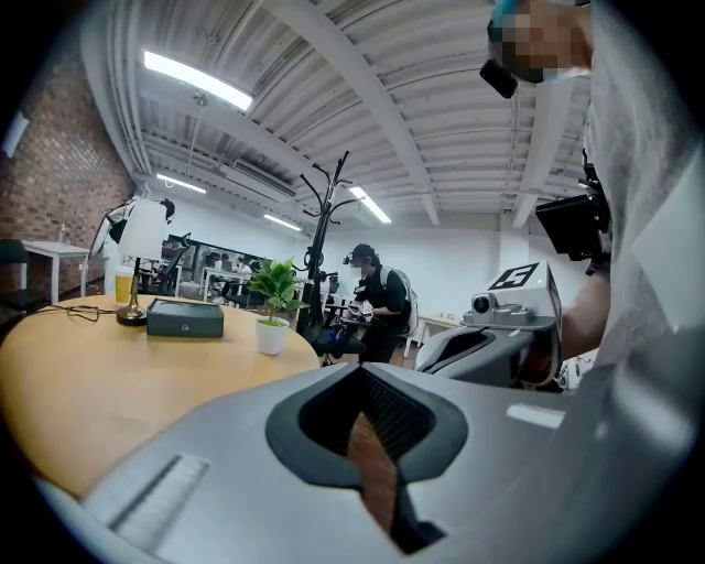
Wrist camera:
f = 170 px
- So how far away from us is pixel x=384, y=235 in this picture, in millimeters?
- From the lens, pixel x=384, y=235 is about 4339 millimeters away.
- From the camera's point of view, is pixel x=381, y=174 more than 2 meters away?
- Yes.
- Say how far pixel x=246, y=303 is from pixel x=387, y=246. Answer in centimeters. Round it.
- From pixel x=246, y=303 to pixel x=387, y=246 it is 343 centimeters.
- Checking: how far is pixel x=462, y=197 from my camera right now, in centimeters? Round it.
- The range from the camera to pixel x=462, y=197 is 279 centimeters.
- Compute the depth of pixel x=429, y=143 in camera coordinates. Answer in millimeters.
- Seen from the camera, pixel x=429, y=143 lies at a depth of 1799 millimeters.
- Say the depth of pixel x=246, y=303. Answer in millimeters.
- From the viewpoint of this photo, pixel x=246, y=303 is 2320 millimeters away.
